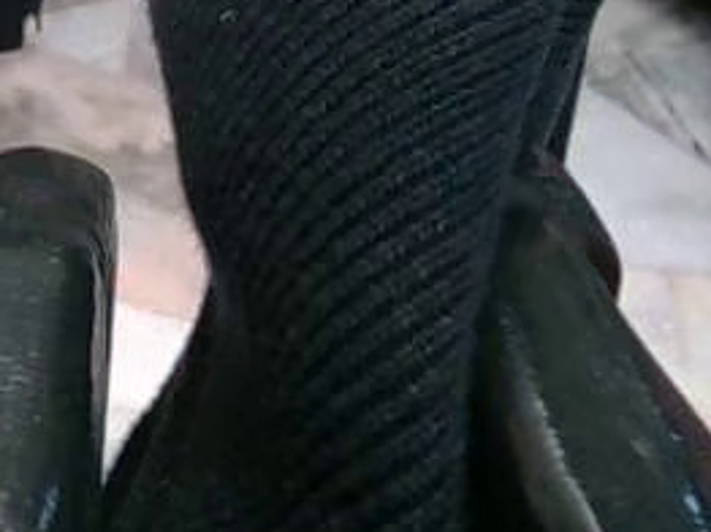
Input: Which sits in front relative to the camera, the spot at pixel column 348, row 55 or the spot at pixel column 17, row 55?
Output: the spot at pixel column 348, row 55
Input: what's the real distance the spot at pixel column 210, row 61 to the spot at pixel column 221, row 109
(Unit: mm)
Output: about 3 mm
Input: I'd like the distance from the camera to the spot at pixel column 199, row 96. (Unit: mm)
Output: about 68 mm
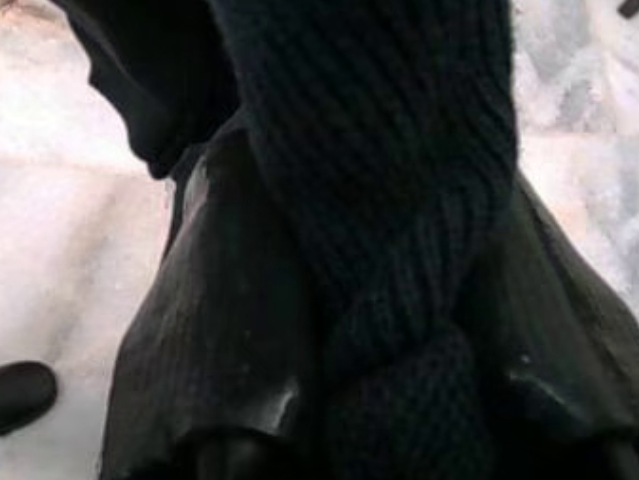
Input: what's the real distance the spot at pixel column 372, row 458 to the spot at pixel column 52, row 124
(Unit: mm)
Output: about 933 mm
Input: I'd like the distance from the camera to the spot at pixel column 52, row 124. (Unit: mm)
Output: about 920 mm
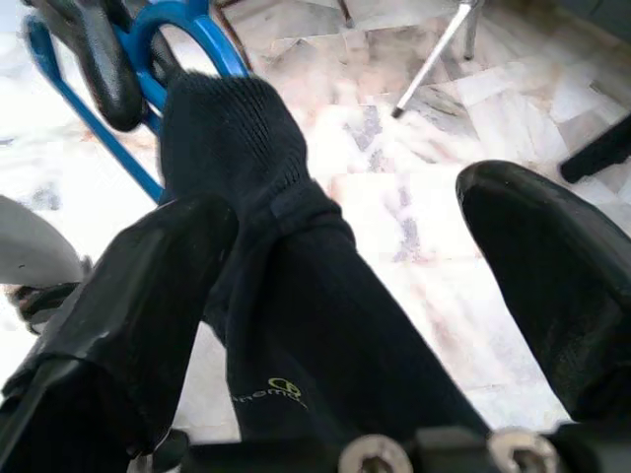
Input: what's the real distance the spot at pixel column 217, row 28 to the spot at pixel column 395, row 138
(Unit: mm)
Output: about 1116 mm
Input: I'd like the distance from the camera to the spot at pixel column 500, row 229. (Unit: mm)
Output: about 86 mm
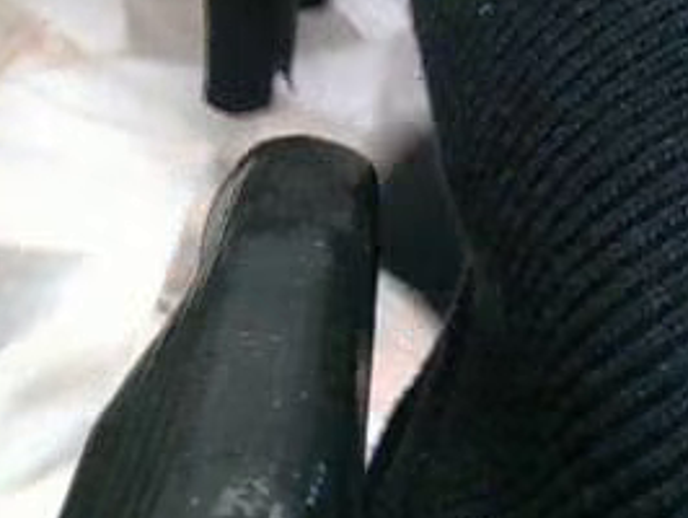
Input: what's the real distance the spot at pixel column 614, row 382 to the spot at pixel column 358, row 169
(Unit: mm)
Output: about 37 mm
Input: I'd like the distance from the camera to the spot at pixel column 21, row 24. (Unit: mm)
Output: about 1276 mm
